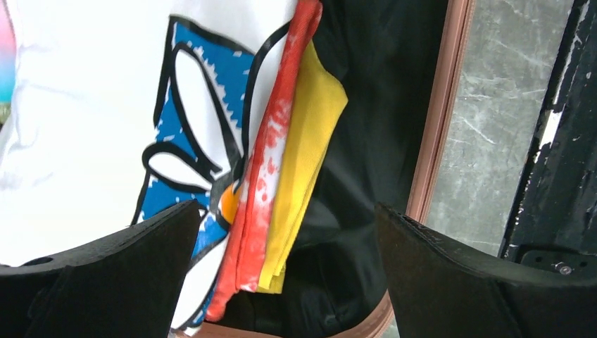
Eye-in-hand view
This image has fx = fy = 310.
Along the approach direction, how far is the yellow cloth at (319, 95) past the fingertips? 105 millimeters ahead.
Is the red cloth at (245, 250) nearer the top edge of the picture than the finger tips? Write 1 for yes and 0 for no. 0.
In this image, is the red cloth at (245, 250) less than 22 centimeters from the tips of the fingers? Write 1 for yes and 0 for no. 1
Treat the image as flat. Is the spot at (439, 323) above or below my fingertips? The spot at (439, 323) appears below the fingertips in the image.
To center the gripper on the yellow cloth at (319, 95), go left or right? The answer is right.
